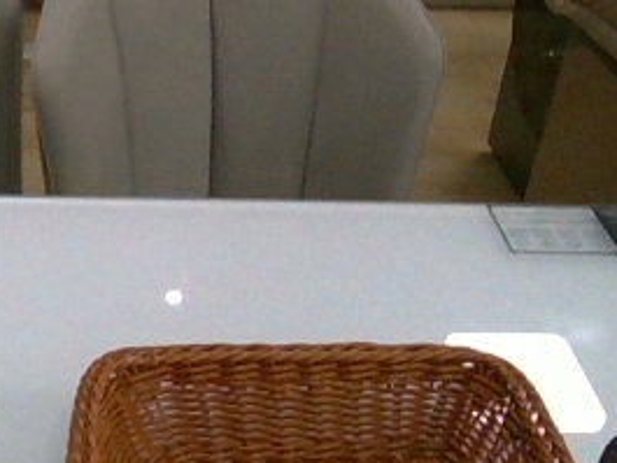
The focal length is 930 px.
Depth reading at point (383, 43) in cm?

103.8 centimeters

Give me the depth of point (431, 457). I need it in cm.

56.7 centimeters

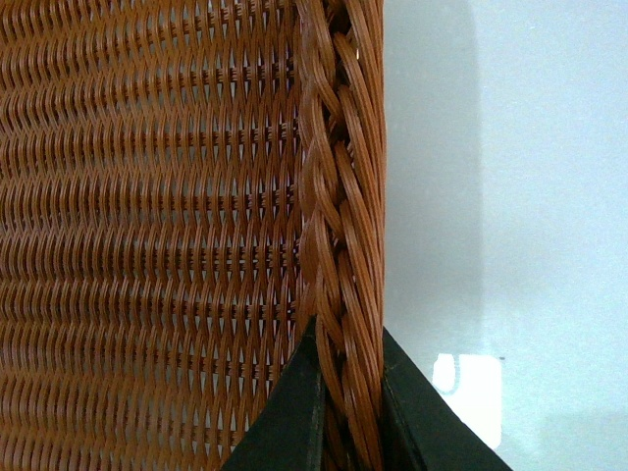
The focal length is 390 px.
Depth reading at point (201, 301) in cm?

15.3 centimeters

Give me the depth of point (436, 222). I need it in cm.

15.8 centimeters

